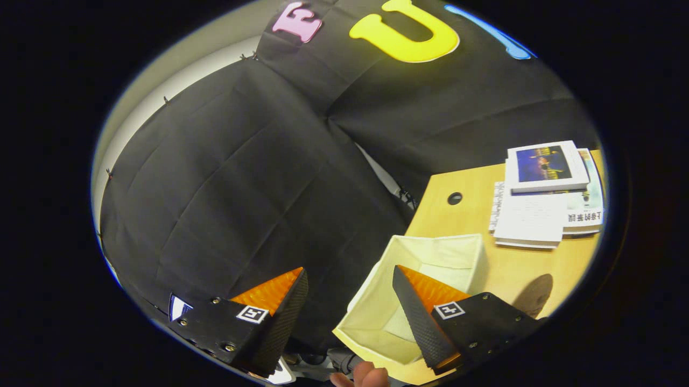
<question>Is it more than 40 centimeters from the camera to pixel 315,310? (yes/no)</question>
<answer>Yes.</answer>
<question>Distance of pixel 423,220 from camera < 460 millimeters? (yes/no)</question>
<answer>No.</answer>
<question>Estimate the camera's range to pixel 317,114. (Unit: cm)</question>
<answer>~81.9 centimeters.</answer>
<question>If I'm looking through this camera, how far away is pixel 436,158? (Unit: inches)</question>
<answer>~26.7 inches.</answer>
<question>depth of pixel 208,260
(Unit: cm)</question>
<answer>~58.5 centimeters.</answer>
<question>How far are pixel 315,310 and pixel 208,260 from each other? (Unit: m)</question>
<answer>~0.661 meters.</answer>
